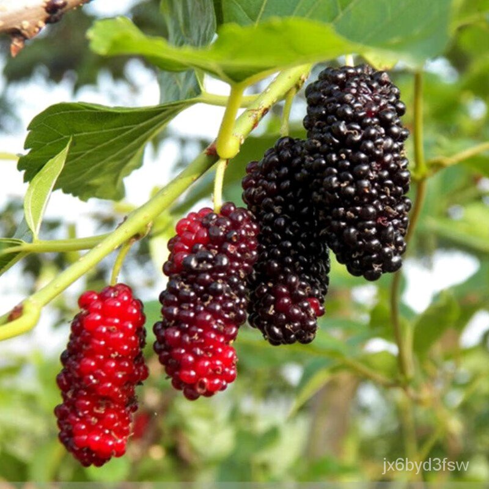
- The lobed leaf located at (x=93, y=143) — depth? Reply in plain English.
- The distance from the camera to the lobed leaf located at (x=93, y=143) is 20.3 cm.
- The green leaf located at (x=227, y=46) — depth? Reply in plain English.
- The distance from the camera to the green leaf located at (x=227, y=46) is 15.1 cm.
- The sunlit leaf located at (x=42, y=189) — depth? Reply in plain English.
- The distance from the camera to the sunlit leaf located at (x=42, y=189) is 18.6 cm.
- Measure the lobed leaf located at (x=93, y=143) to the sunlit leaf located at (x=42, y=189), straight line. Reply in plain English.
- The vector from the lobed leaf located at (x=93, y=143) to the sunlit leaf located at (x=42, y=189) has a length of 2.0 cm.
